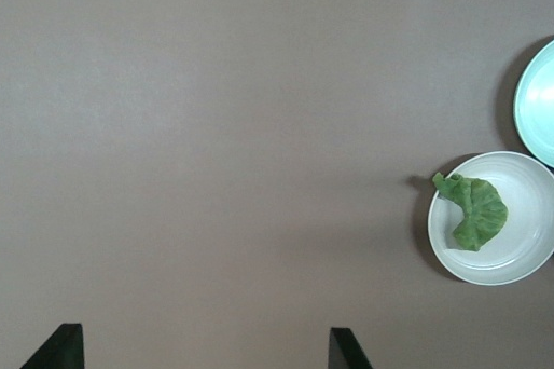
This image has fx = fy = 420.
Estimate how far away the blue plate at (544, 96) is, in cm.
58.4
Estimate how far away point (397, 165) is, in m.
0.619
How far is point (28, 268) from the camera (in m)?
0.652
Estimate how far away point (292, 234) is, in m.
0.636
